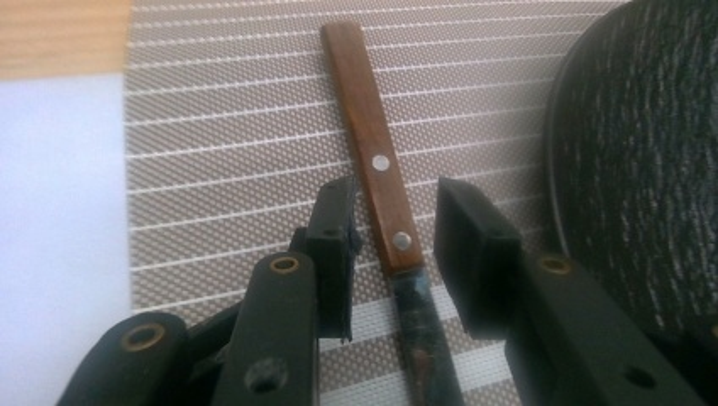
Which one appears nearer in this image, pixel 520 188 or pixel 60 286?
pixel 60 286

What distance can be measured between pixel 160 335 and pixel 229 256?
61 mm

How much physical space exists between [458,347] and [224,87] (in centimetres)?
12.3

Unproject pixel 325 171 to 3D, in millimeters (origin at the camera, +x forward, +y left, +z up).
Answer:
(131, 11, 11)

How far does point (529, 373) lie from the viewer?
0.220ft

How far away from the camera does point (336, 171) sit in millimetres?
132

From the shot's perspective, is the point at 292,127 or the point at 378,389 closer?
the point at 378,389

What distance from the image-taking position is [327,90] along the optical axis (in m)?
0.143

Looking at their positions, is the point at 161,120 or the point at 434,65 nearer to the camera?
the point at 161,120

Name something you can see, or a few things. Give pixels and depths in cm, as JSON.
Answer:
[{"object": "brown wooden handle", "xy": [364, 127], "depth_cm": 13.3}]

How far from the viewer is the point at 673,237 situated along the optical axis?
5.23 inches

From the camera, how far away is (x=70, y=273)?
10.8 centimetres

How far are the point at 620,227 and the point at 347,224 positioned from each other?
104mm

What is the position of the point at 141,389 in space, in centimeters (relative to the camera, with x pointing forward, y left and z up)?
(4.8, 2.8, -2.5)

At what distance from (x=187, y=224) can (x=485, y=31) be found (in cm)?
15.0

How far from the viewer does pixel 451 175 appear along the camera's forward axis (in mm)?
139

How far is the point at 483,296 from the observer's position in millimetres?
77

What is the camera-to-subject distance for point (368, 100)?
13.6 centimetres
